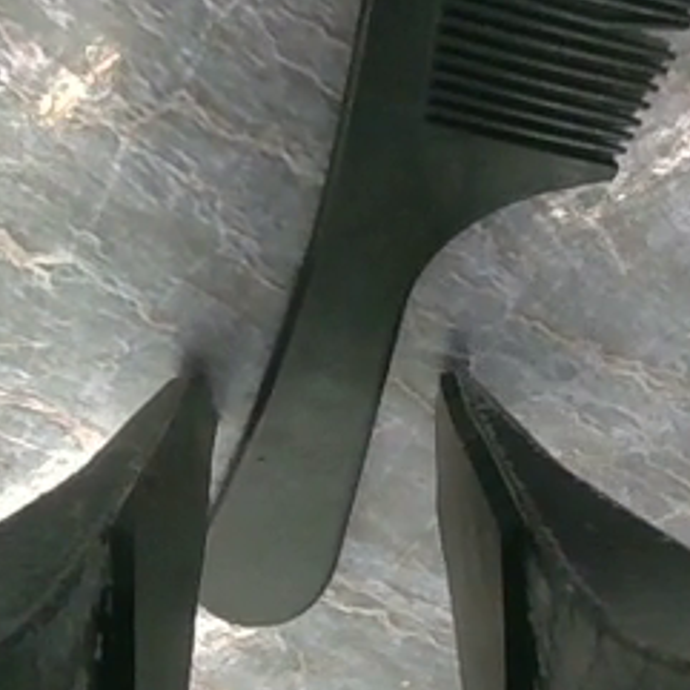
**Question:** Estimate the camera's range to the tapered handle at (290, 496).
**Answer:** Roughly 16 cm

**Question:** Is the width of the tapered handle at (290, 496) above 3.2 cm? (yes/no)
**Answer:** No

